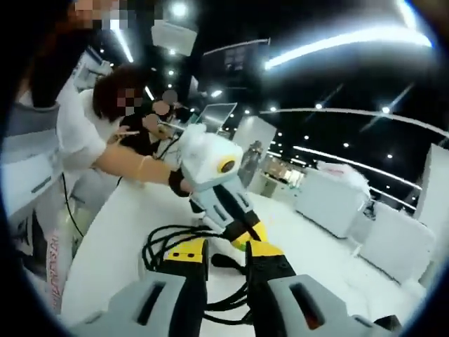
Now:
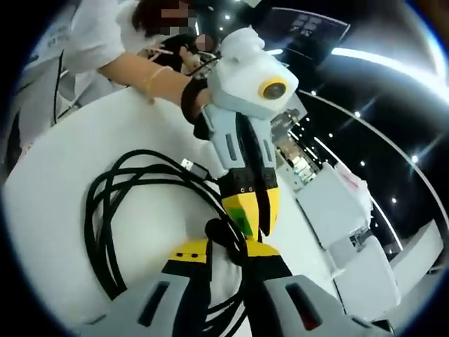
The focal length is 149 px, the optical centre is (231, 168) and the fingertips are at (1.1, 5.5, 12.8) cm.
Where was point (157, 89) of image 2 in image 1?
[146, 177]
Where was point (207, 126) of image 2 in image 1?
[199, 207]
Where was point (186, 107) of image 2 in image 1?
[174, 186]
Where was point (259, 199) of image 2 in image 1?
[251, 233]
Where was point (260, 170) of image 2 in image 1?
[244, 217]
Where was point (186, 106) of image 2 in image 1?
[173, 186]
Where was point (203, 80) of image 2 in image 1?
[179, 171]
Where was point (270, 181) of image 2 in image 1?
[252, 220]
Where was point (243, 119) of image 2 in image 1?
[218, 187]
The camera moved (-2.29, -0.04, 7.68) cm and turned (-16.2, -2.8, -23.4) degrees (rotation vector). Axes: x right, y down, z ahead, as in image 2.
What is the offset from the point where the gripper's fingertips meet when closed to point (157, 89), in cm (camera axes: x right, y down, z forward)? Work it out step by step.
In image 1: (146, 177)
Lens distortion: too large to triangulate
Estimated depth ≈ 18.4 cm
Right of the camera ≈ -11.3 cm
Down from the camera ≈ -12.2 cm
Offset = (right, down, depth) − fingertips = (-11.3, -12.2, 18.4) − (1.1, 5.5, 12.8) = (-12.4, -17.7, 5.6) cm
Is that point where the fingertips would close? no
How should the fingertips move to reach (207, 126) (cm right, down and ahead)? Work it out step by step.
In image 1: (199, 207)
Lens distortion: too large to triangulate
Estimated depth ≈ 13.5 cm
Right of the camera ≈ -2.2 cm
Down from the camera ≈ -4.0 cm
Offset = (right, down, depth) − fingertips = (-2.2, -4.0, 13.5) − (1.1, 5.5, 12.8) = (-3.3, -9.5, 0.7) cm
Is that point where the fingertips would close? no
